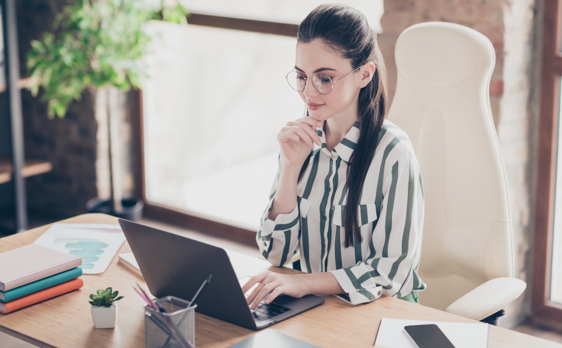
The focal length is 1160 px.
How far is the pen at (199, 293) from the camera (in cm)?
243.9
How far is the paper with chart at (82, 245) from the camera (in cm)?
299.1
